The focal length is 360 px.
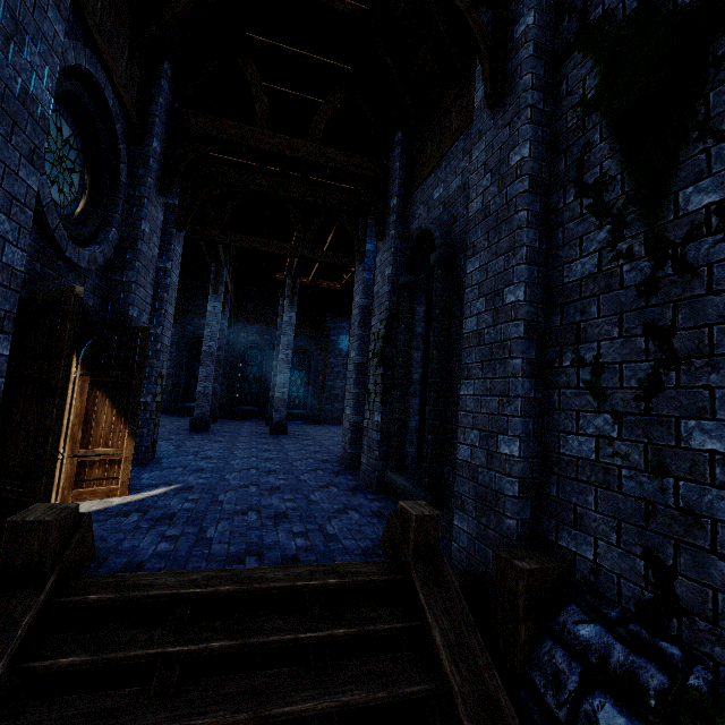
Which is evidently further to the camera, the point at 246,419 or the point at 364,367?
the point at 246,419

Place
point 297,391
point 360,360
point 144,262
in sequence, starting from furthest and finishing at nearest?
point 297,391 > point 360,360 > point 144,262

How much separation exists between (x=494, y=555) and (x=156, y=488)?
216 inches

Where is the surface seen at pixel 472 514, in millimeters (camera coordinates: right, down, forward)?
(1179, 1626, 3869)

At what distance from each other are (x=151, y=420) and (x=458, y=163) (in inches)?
305

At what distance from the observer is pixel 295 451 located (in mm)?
11164

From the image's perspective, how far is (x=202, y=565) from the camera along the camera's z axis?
3.62 meters

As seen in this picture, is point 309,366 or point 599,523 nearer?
point 599,523

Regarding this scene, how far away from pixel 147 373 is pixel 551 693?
8.23 metres

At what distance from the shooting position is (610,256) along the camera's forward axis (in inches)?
116

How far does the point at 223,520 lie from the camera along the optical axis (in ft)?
16.1

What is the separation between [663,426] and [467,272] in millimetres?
2659

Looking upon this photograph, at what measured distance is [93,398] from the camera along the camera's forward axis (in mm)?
5332

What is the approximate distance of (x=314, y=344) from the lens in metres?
23.6

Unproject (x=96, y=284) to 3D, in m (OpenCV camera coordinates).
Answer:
(-4.03, -1.18, 5.50)

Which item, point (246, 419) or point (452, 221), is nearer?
point (452, 221)

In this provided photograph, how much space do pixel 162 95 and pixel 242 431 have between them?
12002 mm

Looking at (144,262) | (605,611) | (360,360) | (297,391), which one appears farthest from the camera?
(297,391)

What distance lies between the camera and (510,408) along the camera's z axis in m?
3.48

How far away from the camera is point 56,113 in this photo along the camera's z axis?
175 inches

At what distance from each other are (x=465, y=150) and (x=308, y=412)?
19.2 metres

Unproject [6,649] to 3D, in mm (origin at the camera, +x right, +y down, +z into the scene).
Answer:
(-2058, 1659, 2094)

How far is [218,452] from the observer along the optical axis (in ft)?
32.7
